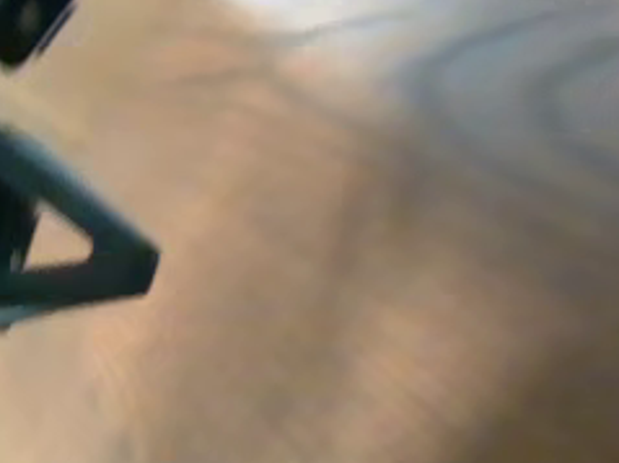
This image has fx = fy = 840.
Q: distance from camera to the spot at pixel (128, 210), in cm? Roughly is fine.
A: 66 cm.
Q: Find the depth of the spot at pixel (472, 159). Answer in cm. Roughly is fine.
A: 37 cm.
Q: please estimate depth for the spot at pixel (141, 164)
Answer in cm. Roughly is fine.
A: 69 cm.
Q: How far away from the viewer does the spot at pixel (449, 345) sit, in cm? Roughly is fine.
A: 32 cm.
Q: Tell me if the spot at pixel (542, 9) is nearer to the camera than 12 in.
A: No.
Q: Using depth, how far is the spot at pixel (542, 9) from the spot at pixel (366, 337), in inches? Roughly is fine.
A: 6 in.
